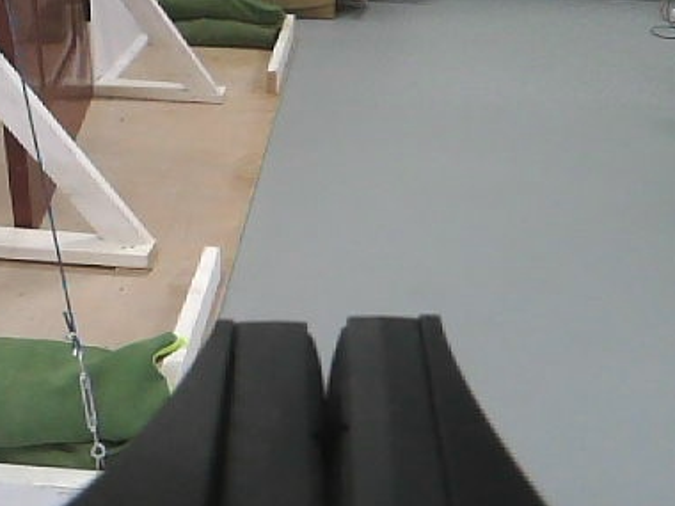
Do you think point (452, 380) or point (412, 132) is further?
point (412, 132)

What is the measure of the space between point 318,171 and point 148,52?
1.068 m

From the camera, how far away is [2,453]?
1.236 metres

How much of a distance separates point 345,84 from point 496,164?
2.312ft

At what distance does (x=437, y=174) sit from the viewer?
2.303m

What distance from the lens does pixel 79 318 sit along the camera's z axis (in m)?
1.651

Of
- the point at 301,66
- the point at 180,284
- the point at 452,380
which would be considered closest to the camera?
the point at 452,380

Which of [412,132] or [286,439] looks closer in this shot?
[286,439]

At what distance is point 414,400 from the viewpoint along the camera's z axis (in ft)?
0.353

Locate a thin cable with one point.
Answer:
(57, 249)

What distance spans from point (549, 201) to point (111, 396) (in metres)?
1.315

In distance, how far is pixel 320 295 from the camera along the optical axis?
1.789 metres

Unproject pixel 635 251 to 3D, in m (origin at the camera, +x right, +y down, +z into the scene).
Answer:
(0.668, -0.006, 2.002)

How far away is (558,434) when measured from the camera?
4.846ft

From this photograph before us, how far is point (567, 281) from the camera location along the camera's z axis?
1882 mm

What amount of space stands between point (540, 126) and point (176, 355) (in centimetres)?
156.0

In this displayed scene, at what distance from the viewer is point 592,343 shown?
1694 millimetres

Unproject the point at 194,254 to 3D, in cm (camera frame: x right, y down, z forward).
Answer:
(-30.4, 0.3, 187.8)
